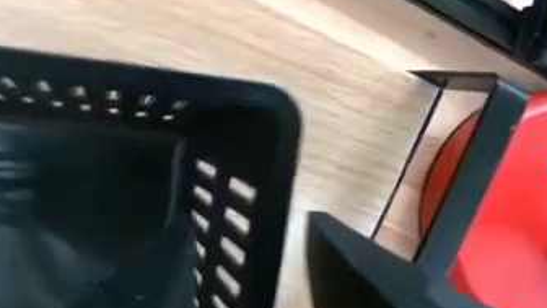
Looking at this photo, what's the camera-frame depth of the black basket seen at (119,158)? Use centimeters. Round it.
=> 26 cm
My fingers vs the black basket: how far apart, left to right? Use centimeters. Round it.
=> 5 cm to the left
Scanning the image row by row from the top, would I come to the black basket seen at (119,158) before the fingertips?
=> yes
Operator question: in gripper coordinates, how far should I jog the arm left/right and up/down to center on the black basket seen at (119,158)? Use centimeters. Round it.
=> 5 cm to the left and 4 cm down
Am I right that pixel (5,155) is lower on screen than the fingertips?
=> no
